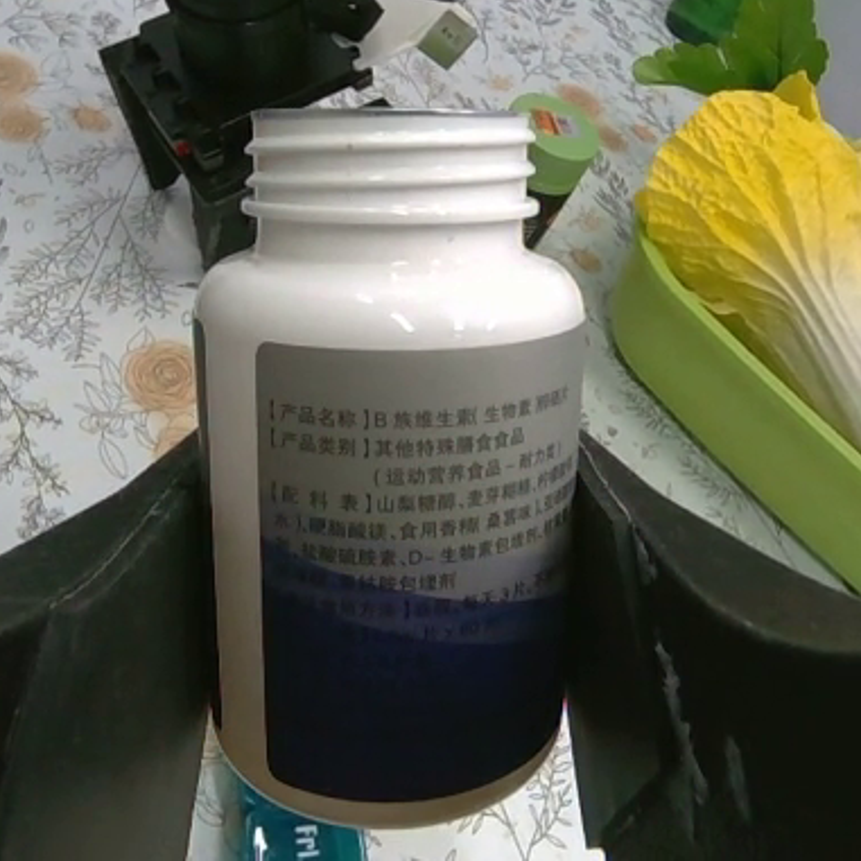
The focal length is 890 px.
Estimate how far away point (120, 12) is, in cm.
55.4
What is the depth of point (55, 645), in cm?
6.8
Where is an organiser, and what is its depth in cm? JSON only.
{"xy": [762, 432], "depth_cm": 43.6}
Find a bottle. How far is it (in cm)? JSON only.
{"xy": [392, 525], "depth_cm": 9.6}
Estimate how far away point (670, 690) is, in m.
0.078
